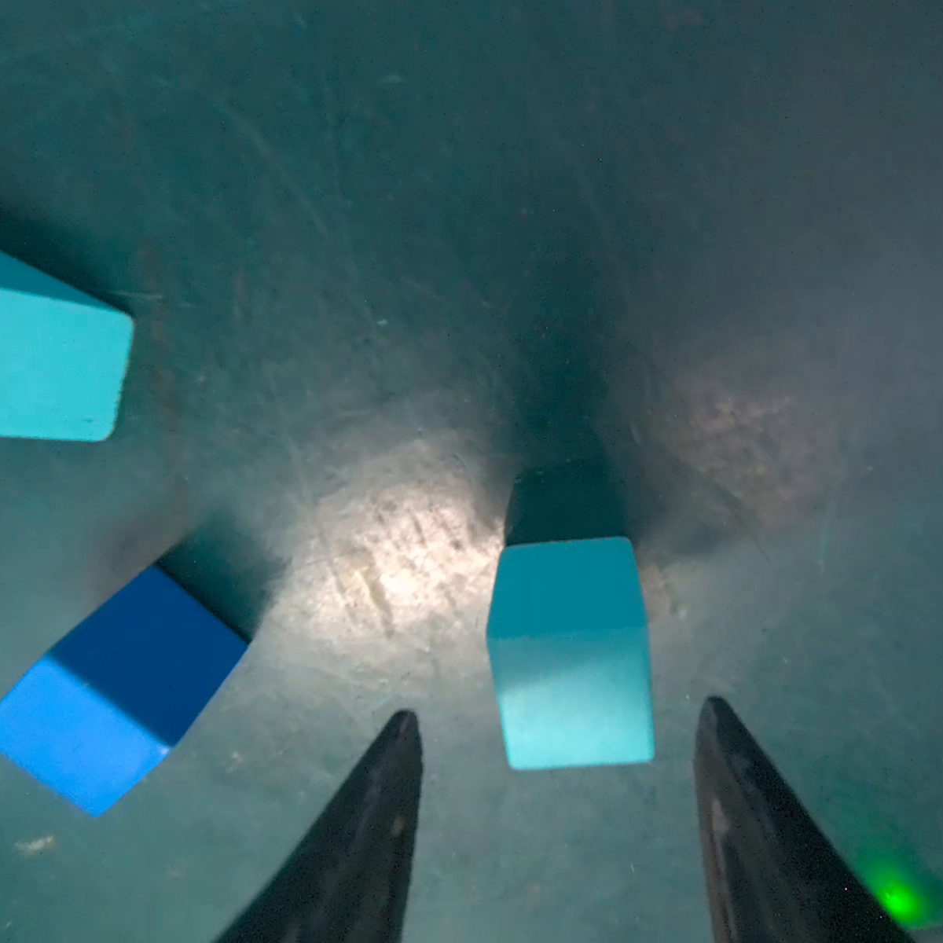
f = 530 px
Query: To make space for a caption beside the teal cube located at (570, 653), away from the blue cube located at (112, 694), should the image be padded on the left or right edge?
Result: Right.
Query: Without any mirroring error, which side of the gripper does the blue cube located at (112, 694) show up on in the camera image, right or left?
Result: Left.
